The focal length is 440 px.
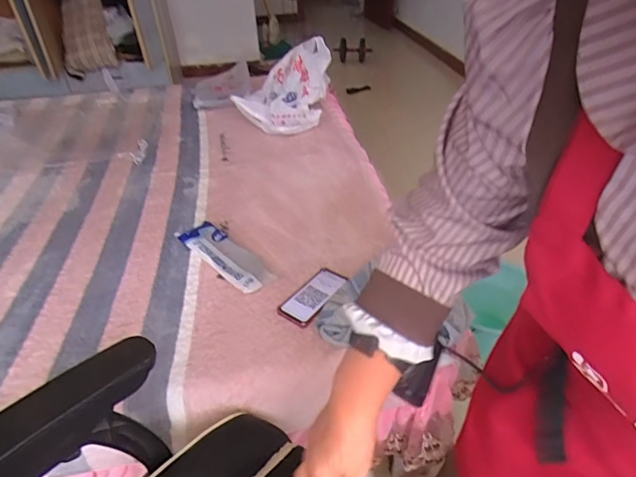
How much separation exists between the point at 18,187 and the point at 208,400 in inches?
47.39

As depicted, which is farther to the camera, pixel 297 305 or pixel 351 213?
pixel 351 213

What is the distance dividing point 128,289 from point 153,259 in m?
0.132

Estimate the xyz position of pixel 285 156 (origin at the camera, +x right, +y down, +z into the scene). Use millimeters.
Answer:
(-116, -293, 1577)

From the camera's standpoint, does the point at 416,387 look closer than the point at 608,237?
No

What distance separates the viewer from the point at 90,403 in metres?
0.527

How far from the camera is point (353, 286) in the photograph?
951mm

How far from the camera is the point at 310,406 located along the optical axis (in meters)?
0.818

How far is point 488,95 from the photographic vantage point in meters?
0.236

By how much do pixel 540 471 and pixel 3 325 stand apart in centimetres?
105.0

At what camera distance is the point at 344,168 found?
1.493 meters

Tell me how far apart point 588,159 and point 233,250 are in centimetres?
92.5

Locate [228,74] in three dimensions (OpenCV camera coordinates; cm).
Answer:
(-48.1, -87.8, 235.3)

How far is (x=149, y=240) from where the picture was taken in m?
1.201

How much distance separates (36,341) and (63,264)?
10.82 inches

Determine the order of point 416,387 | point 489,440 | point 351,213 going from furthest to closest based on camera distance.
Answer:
point 351,213 > point 489,440 > point 416,387

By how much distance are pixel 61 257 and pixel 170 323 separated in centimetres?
44.6

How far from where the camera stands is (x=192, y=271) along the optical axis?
3.507 feet

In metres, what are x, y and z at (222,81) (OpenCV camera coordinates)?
(-0.481, -0.795, 2.224)

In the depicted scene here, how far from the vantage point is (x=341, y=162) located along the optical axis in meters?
1.531

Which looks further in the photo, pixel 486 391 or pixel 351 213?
pixel 351 213

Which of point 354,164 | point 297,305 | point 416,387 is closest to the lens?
point 416,387

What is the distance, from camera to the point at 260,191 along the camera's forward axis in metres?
1.360
